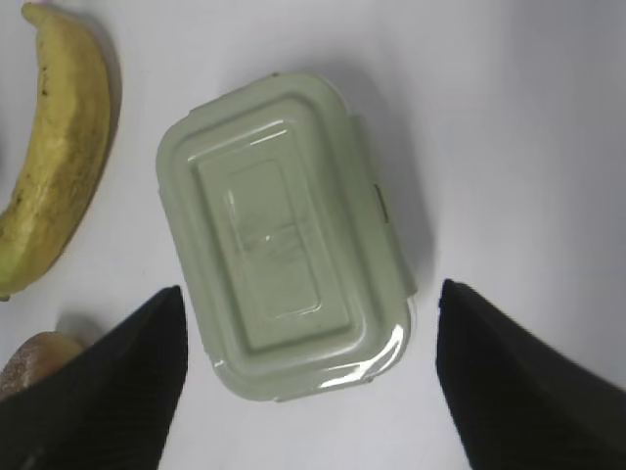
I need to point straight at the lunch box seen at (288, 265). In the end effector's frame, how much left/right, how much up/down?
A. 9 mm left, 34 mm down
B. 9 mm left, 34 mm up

A

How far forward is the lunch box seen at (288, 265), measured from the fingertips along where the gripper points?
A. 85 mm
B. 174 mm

A

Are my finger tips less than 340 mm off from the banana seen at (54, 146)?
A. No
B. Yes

B

